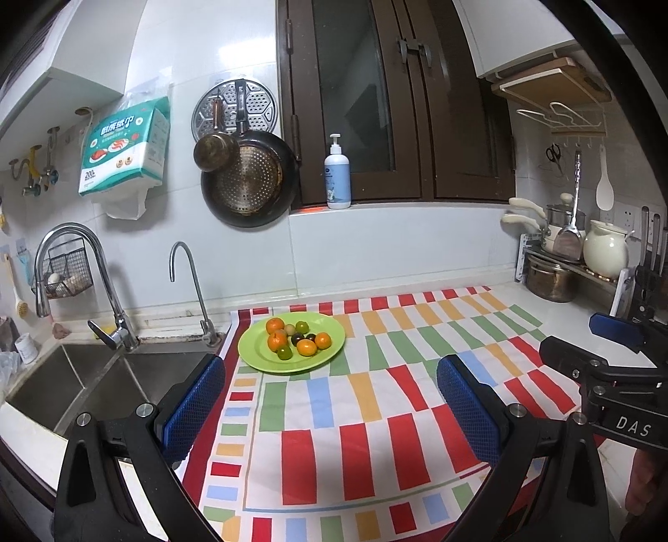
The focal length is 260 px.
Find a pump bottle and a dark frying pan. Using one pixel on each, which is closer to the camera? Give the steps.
Pump bottle: pixel (337, 175), depth ≈ 56.2 cm
Dark frying pan: pixel (248, 179), depth ≈ 49.4 cm
Depths: 49.4 < 56.2
Answer: dark frying pan
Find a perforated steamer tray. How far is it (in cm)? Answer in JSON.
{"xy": [231, 106], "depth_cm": 45.8}
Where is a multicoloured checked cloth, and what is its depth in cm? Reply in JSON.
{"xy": [376, 396], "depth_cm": 36.1}
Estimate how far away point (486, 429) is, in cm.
6.1
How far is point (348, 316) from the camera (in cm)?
61.2
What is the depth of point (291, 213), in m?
0.59
